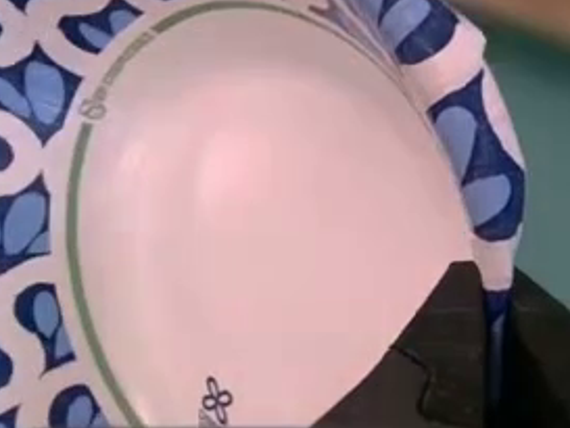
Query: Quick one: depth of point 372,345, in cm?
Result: About 14.9 centimetres from the camera.
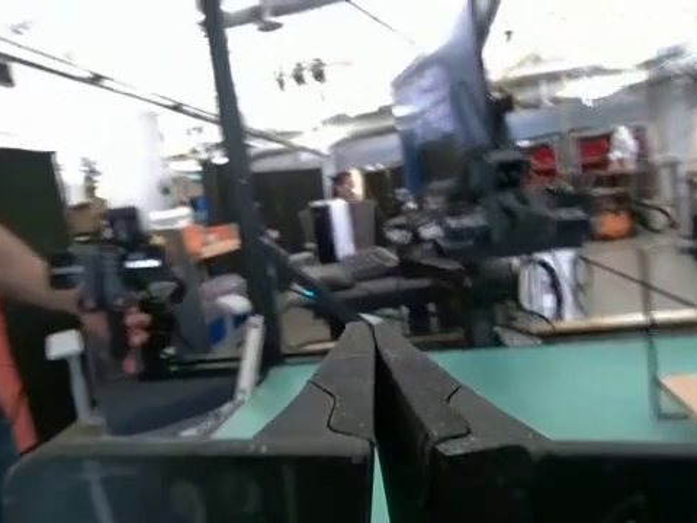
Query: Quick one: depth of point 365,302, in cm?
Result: About 122.8 centimetres from the camera.
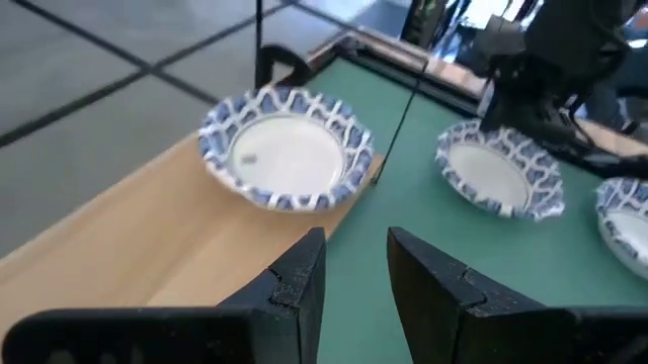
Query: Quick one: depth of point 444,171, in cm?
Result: About 43.6 centimetres from the camera.
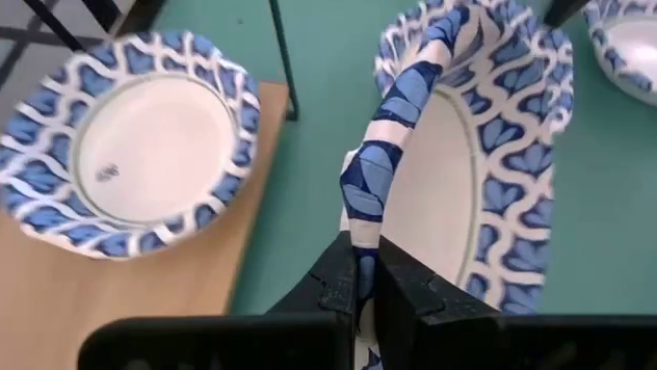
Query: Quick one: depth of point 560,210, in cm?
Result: About 29.9 centimetres from the camera.
